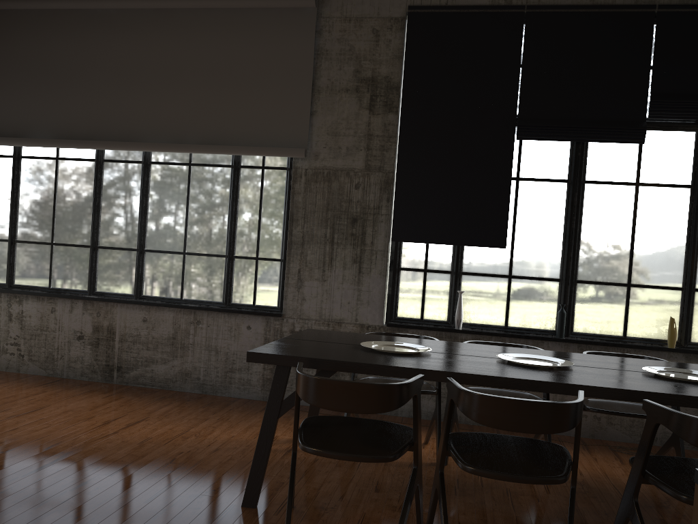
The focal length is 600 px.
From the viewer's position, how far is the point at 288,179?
22.3 feet

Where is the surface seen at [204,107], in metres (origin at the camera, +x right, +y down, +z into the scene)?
(-1.64, -1.97, 6.85)

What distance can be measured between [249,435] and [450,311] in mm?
2507

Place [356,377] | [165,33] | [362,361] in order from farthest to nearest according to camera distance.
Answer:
[165,33], [356,377], [362,361]

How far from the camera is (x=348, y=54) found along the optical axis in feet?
21.6

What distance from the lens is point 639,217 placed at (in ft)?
20.3

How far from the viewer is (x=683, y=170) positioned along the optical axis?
20.0 feet

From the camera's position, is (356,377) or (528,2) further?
(528,2)

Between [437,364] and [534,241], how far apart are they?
2995 mm

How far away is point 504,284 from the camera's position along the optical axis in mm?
6436

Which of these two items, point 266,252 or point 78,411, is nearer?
point 78,411

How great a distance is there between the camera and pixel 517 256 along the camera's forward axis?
6.41m

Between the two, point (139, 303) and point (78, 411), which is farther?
point (139, 303)

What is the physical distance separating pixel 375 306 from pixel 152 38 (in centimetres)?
399

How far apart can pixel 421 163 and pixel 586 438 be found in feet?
10.9

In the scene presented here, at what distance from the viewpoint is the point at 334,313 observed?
6661mm

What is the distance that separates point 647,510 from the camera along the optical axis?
14.2 feet

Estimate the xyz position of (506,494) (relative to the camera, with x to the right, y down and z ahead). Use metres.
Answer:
(1.16, 1.56, 4.45)

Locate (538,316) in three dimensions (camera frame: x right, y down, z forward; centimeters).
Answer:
(200, 37, 638)

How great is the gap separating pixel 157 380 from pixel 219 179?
2.45 metres

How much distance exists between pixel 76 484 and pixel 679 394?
12.6 feet

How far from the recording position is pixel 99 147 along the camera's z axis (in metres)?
6.97

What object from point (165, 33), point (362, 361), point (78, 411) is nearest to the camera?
point (362, 361)
